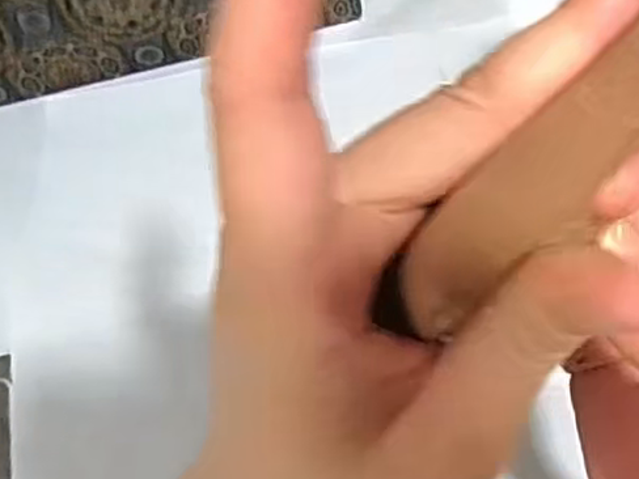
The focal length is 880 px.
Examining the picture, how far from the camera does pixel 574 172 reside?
0.498 ft

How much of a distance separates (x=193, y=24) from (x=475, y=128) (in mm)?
384

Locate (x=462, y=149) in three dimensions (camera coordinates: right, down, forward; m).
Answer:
(0.027, -0.017, 0.163)

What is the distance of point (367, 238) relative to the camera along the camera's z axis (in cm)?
15.7

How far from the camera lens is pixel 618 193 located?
191mm

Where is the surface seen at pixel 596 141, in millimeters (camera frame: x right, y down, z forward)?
(50, -18, 153)

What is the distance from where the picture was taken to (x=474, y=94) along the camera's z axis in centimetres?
16.3

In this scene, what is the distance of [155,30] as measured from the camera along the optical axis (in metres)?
0.517

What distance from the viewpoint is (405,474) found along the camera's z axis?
163mm

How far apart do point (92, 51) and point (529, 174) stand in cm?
41.8

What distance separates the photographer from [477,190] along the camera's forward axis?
155 millimetres

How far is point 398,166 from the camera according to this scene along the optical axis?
16.5cm

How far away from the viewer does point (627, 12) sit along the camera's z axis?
0.160 metres

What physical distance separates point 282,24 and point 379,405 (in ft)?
0.235

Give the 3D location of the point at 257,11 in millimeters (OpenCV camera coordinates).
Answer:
(-9, -34, 131)
